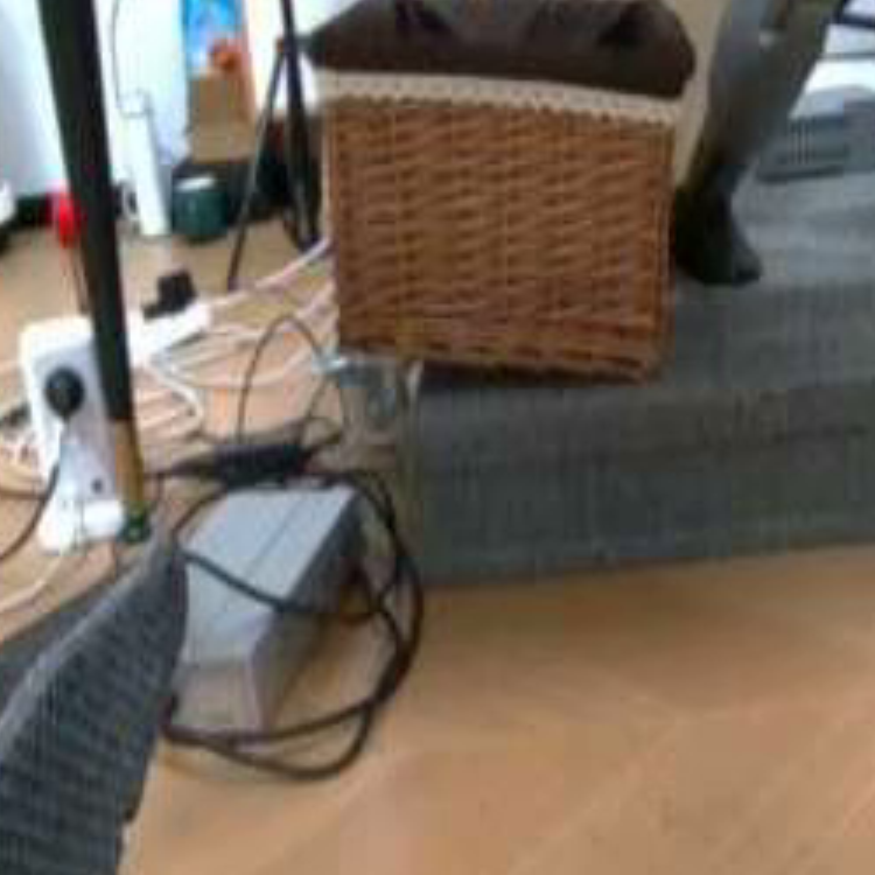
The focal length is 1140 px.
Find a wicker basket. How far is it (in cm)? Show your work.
Pixel: (498, 208)
Edge pixels: (331, 218), (667, 233)
Apparent span = √((667 - 331)² + (233 - 218)²) = 336 px
True span ≈ 28.9 cm
Depth = focal length × true span / apparent span = 1140 × 28.9 / 336 = 98.1 cm
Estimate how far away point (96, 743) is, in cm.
10.0
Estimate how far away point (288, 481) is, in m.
1.245
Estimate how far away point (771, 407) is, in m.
0.960
